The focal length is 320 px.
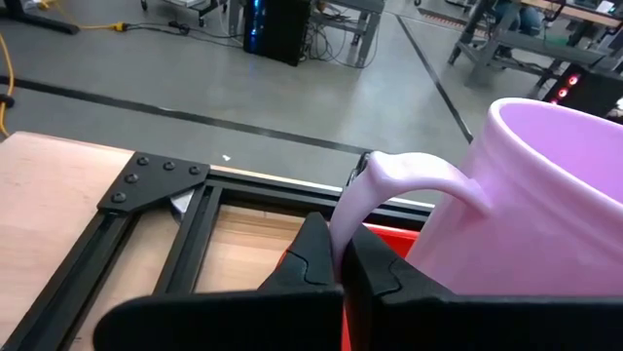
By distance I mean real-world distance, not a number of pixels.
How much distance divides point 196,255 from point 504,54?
363.3cm

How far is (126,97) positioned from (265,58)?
1.18 metres

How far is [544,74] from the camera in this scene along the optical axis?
298.2 centimetres

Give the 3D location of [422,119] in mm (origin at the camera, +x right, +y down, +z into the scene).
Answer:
(860, -463, 2473)

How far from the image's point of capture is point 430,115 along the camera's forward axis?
2.55 metres

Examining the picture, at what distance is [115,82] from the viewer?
6.266 ft

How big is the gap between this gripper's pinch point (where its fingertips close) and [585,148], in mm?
95

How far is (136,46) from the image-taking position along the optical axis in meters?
2.29

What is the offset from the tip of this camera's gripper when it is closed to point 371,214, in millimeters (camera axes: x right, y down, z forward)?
(40, 13, 163)

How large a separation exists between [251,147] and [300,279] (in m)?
1.74

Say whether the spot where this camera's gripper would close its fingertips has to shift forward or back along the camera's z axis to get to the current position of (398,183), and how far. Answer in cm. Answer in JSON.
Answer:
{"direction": "back", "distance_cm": 3.2}

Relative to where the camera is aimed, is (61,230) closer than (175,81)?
Yes

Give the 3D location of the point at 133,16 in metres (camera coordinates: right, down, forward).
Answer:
(-1.521, -1.372, 2.641)

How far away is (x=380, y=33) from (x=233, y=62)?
213.2 centimetres

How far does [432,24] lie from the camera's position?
14.521 feet

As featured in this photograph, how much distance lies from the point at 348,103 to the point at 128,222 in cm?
227.4

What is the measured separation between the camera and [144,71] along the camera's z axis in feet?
6.78

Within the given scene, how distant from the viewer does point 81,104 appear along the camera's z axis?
168.8cm

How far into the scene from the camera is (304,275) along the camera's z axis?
66 mm

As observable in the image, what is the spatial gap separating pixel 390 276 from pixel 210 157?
1653 mm

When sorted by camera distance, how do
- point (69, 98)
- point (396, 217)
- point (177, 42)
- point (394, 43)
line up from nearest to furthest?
1. point (396, 217)
2. point (69, 98)
3. point (177, 42)
4. point (394, 43)

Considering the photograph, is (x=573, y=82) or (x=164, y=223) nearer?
(x=164, y=223)

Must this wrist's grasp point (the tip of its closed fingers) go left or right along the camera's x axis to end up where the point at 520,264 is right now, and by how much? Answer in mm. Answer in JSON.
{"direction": "right", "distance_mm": 46}

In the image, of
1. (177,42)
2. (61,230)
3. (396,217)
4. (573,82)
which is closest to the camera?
(61,230)

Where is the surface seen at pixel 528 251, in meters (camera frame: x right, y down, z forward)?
(0.056, 0.019, 0.082)

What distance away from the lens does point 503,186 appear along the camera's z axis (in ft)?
0.27
